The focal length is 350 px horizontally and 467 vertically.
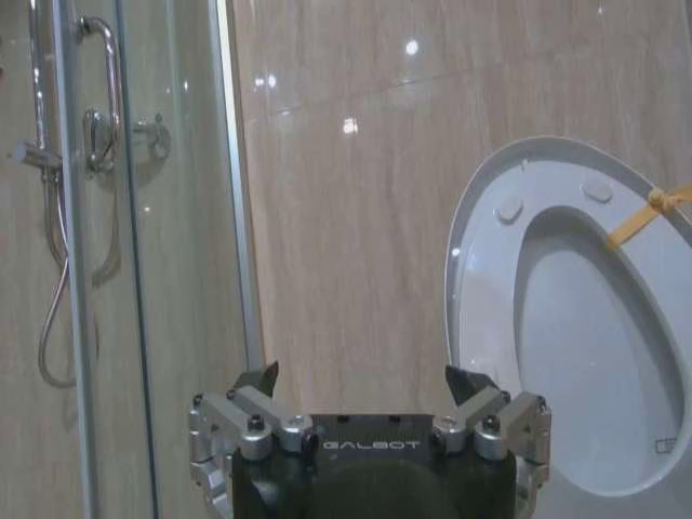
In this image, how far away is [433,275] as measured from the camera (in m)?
0.81

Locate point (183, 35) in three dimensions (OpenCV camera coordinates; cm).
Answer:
(-33.7, -35.4, 72.2)

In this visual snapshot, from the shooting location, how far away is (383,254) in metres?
0.82

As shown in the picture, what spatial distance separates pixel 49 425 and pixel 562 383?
1104 millimetres

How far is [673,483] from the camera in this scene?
399 mm

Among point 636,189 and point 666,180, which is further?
point 666,180

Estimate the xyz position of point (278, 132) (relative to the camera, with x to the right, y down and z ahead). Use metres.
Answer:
(-0.172, -0.248, 0.884)

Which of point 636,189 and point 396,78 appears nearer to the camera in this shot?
point 636,189

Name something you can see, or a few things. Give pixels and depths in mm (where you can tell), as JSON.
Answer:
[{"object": "glass shower door", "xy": [130, 261]}, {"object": "lid", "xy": [483, 250], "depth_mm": 545}]

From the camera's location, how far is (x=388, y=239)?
0.83 metres

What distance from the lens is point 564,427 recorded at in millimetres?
511

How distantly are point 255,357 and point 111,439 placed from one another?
39.9cm

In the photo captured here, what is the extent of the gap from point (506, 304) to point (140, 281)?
1.702ft

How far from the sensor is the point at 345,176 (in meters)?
0.86

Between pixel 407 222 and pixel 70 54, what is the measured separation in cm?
63.4

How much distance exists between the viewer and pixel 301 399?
2.657 feet

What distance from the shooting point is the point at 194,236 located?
0.65 m

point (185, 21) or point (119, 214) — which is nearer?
point (119, 214)
